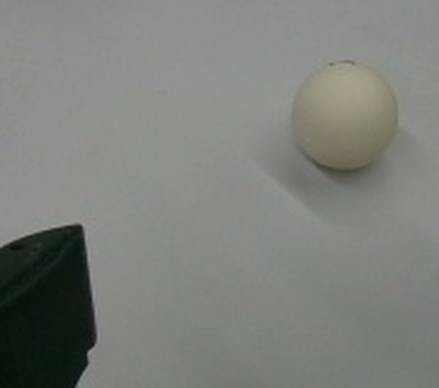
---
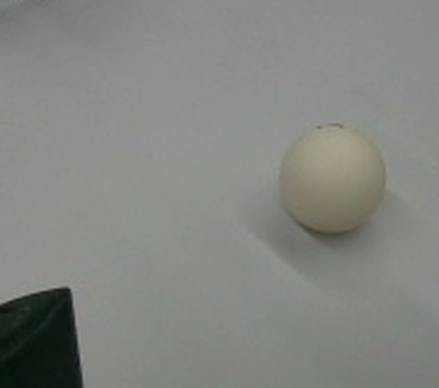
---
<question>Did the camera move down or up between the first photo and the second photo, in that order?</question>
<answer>up</answer>
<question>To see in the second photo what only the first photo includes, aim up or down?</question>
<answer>down</answer>
